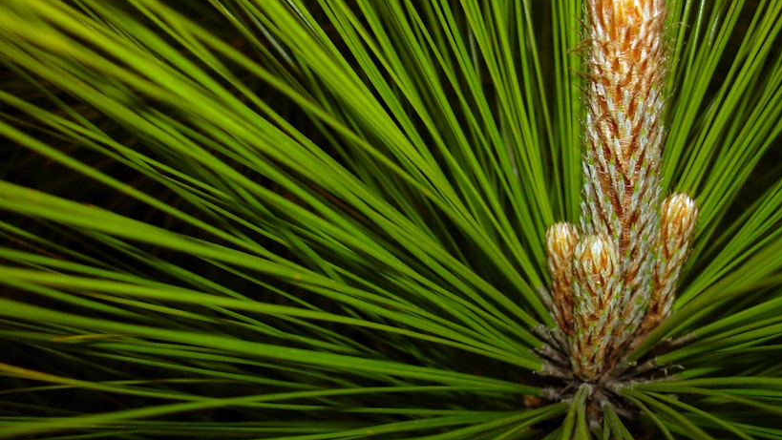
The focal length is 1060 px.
What is the maximum extent of the small side bud at (593, 303) in centimetres?
2.6 centimeters.
the small side bud at (593, 303) how wide
Measure in centimetres.
0.7 centimeters.
